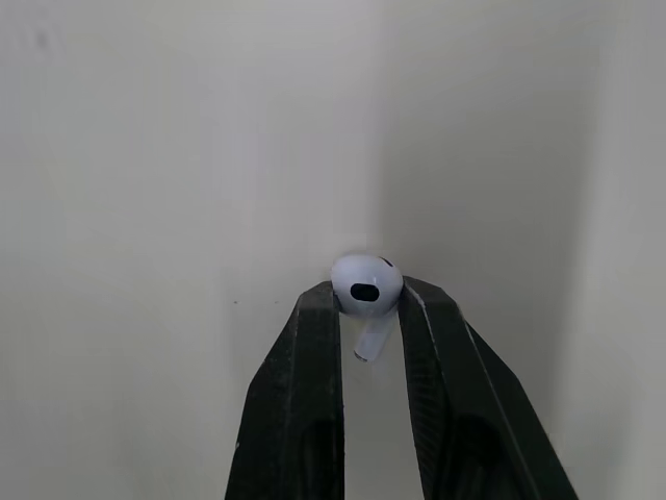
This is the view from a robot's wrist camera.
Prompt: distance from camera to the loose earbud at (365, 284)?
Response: 8.9 cm

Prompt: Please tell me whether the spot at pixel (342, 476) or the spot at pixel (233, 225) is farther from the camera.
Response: The spot at pixel (233, 225)

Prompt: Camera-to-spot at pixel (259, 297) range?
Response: 10.5 cm

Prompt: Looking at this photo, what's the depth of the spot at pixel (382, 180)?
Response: 9.3 cm

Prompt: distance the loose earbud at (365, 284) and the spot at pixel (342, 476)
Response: 3.9 cm

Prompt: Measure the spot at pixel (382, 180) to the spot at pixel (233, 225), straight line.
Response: 3.7 cm

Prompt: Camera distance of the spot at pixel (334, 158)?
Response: 9.2 cm

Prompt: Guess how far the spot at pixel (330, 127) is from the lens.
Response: 9.0 cm

